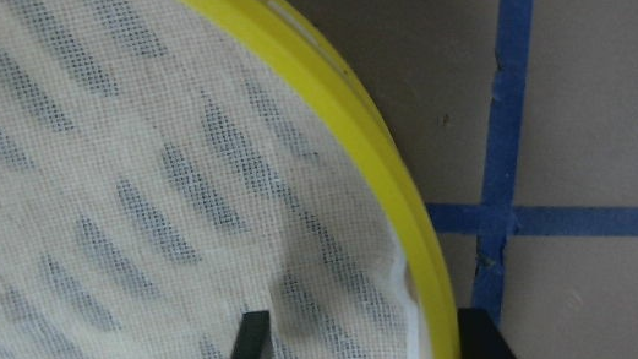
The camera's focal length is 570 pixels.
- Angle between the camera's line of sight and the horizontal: 71 deg
